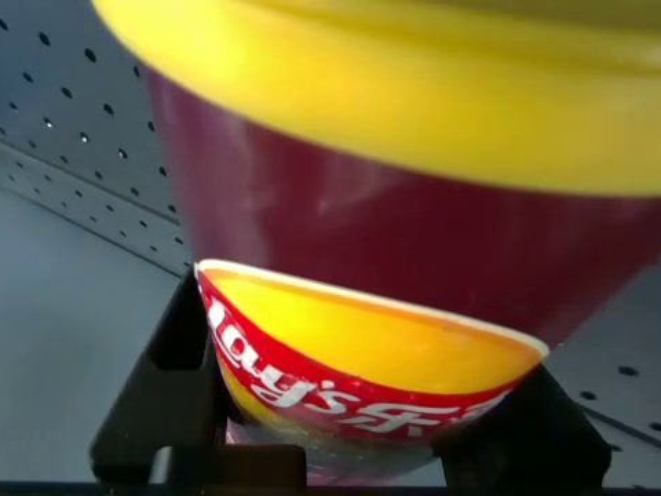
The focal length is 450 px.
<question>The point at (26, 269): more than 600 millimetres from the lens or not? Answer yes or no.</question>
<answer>no</answer>
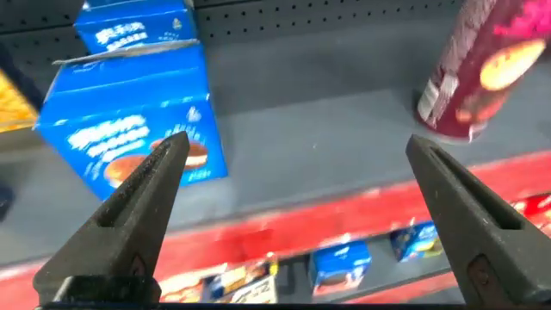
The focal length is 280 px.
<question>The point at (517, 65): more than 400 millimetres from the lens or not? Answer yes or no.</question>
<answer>no</answer>
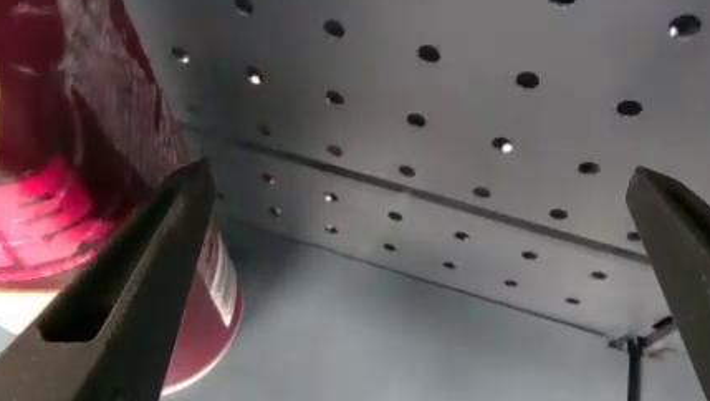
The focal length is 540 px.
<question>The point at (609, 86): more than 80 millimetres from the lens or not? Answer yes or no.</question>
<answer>yes</answer>
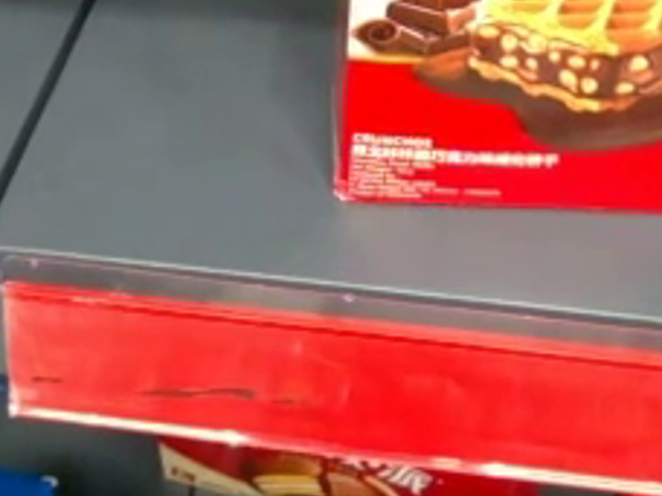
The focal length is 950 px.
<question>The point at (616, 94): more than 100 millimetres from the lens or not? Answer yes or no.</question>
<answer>yes</answer>
